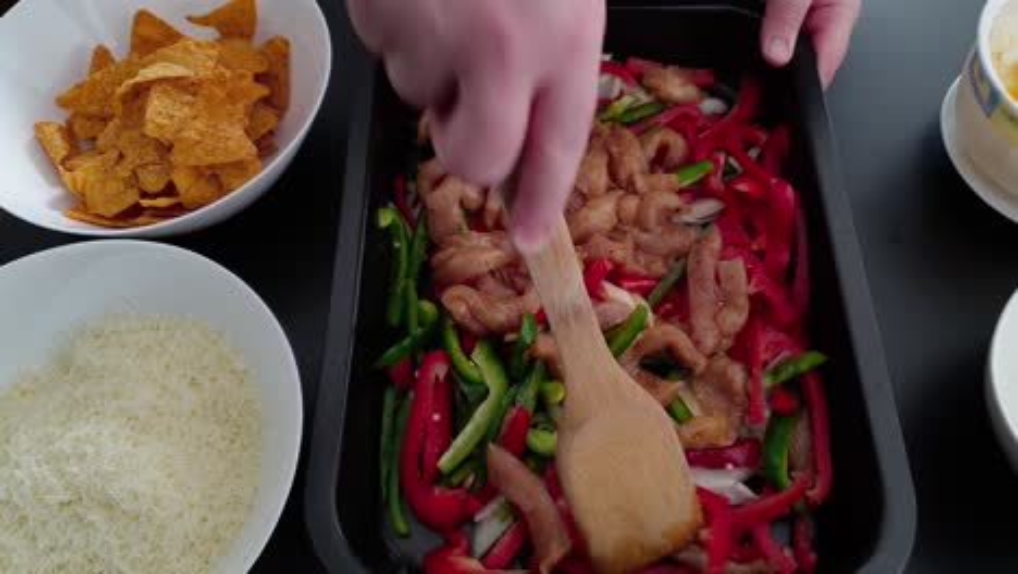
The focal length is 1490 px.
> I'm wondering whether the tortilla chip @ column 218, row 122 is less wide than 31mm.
No.
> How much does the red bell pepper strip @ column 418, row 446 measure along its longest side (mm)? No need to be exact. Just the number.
84
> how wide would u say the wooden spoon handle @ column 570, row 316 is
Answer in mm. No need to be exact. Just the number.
20
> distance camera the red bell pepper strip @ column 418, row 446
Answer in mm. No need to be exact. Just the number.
730
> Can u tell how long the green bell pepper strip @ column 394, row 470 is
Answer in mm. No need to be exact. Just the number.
66
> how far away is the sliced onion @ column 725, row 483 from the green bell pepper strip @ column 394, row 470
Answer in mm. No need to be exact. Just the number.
161
